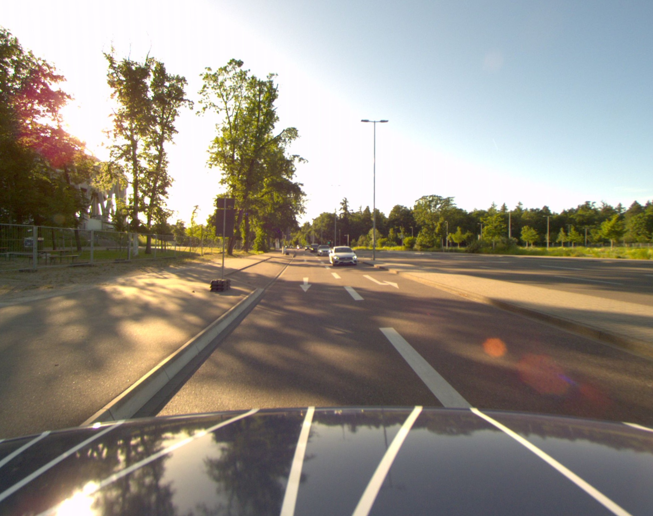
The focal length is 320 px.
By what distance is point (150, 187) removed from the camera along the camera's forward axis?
28553 millimetres

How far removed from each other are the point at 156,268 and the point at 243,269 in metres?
4.94

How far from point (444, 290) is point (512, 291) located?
6.08 ft

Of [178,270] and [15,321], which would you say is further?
[178,270]

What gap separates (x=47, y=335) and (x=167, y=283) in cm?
702

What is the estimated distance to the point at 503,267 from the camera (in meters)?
19.7

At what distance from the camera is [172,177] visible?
3102 cm

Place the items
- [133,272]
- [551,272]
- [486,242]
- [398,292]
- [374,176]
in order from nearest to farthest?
[398,292], [133,272], [551,272], [374,176], [486,242]

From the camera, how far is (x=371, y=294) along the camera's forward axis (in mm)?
10602

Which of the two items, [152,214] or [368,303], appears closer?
[368,303]

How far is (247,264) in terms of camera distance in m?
24.0

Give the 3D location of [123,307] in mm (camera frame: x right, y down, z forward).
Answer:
(-5018, 1208, 7587)

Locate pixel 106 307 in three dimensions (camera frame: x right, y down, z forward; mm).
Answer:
(-5391, 1206, 7515)

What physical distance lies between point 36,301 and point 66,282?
3578 mm

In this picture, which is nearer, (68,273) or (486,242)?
(68,273)

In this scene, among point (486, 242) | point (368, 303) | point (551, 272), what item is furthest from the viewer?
point (486, 242)

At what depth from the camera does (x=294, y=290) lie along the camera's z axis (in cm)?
1206

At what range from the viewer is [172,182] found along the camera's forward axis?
103 feet

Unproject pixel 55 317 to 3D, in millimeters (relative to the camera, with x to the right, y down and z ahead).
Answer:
(-5709, 1237, 6426)

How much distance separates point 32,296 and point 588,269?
2446cm

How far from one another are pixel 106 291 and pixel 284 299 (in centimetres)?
576

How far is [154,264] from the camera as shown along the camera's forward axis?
19302 millimetres

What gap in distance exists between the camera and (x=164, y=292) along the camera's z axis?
396 inches
